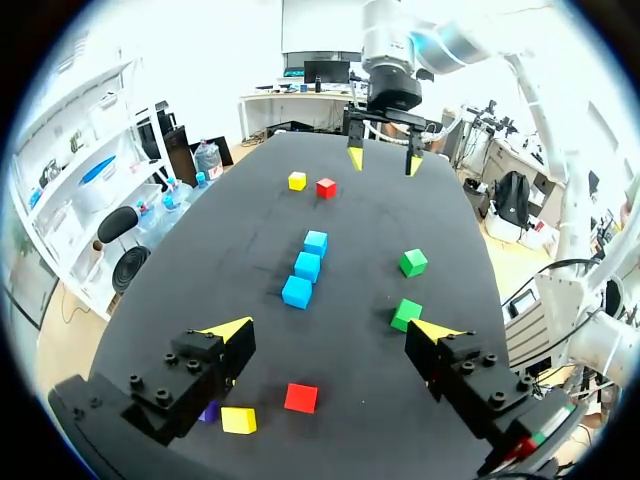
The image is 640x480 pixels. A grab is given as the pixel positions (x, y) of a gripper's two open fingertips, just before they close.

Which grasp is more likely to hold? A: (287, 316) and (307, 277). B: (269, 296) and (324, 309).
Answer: B

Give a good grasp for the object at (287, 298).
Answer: [[280, 291], [317, 301]]

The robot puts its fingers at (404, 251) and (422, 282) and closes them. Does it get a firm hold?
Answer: Yes

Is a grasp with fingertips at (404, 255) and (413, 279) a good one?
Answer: Yes

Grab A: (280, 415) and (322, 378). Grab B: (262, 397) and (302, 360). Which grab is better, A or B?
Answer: A

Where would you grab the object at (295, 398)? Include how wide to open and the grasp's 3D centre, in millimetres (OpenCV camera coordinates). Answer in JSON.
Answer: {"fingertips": [[280, 394], [325, 401]], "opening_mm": 52, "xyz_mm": [-30, 173, 189]}

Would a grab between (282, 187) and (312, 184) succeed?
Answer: Yes

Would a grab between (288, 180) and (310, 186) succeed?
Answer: Yes

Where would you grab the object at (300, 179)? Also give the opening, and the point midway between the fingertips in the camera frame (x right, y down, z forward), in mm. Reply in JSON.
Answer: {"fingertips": [[287, 183], [308, 186]], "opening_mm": 53, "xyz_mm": [-73, -137, 467]}

